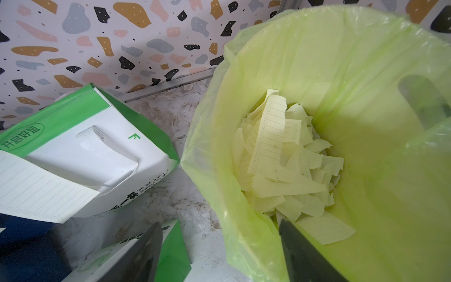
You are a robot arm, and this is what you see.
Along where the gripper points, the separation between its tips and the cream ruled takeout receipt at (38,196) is 4 in.
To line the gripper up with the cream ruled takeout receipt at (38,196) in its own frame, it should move 10 in to the left and 3 in down.
